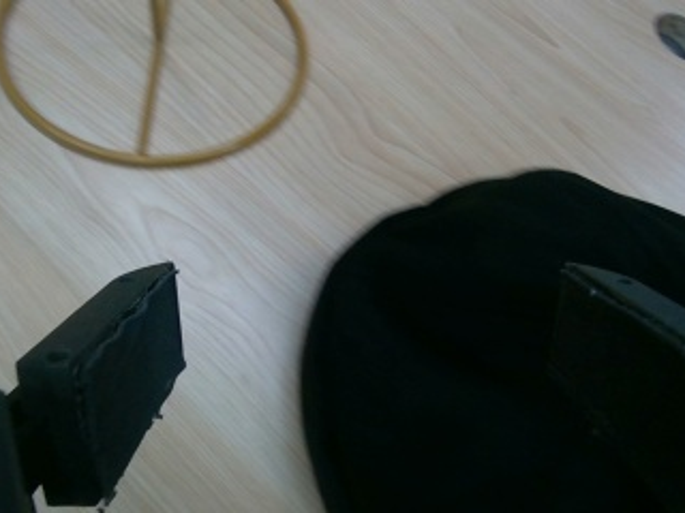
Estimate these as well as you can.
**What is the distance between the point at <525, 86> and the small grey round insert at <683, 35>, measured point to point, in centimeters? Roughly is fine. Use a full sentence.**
The vector from the point at <525, 86> to the small grey round insert at <683, 35> has a length of 17 centimeters.

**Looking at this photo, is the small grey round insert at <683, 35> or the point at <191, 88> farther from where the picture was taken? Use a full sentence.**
Out of the small grey round insert at <683, 35> and the point at <191, 88>, the one further from the camera is the small grey round insert at <683, 35>.

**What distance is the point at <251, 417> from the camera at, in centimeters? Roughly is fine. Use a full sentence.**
The estimated depth of the point at <251, 417> from the camera is 19 centimeters.

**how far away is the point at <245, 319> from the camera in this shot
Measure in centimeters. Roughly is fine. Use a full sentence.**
The z-distance from the camera to the point at <245, 319> is 20 centimeters.

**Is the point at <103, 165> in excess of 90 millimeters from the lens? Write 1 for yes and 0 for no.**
1

